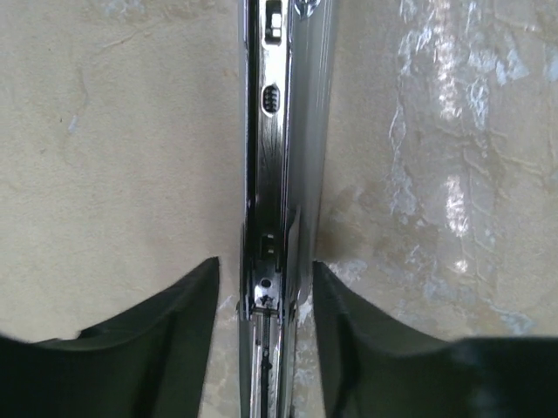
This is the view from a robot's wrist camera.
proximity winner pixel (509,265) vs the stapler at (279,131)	the stapler at (279,131)
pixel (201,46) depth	13.8 cm
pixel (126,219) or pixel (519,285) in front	pixel (519,285)
